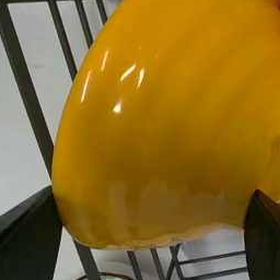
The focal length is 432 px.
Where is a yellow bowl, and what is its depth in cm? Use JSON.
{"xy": [181, 92], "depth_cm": 12.3}
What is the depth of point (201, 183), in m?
0.14
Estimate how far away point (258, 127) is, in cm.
13.2
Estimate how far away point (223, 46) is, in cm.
12.6
